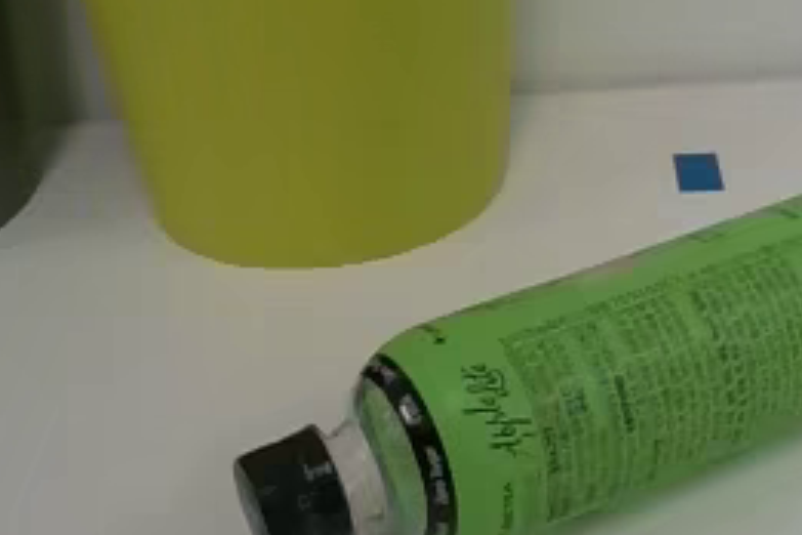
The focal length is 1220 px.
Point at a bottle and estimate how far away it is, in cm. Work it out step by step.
Position in the image: (520, 416)
Endpoints: (551, 284), (626, 496)
Size in pixels = √((626 − 551)² + (496 − 284)²) = 225 px
Real size ≈ 6.0 cm
Distance from the camera = focal length × real size ÷ size in pixels = 1220 × 6.0 ÷ 225 = 32.5 cm
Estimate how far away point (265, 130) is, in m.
0.447
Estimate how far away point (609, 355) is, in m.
0.313
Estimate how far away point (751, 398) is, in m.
0.329
